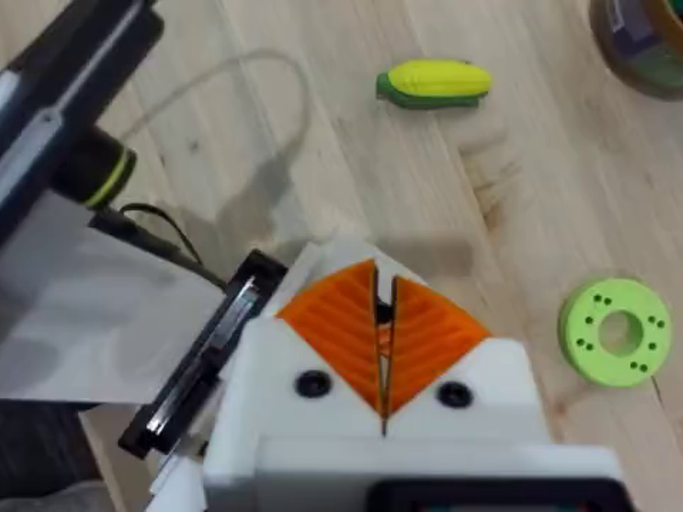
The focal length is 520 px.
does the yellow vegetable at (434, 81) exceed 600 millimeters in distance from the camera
no
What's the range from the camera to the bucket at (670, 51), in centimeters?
35.2 centimeters
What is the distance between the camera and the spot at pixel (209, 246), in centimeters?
42.2 centimeters
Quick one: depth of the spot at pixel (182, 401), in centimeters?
22.6 centimeters
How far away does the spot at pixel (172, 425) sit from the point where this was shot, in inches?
8.9 inches
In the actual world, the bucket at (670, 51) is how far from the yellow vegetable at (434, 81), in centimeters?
16.6 centimeters
